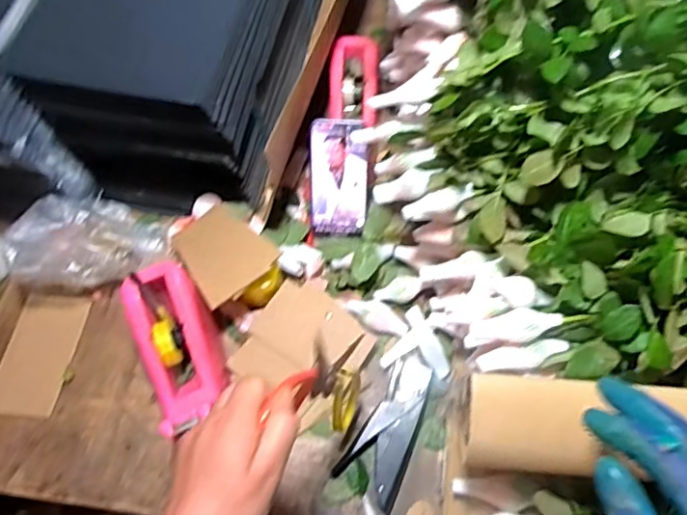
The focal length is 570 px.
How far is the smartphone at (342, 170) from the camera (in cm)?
76.1
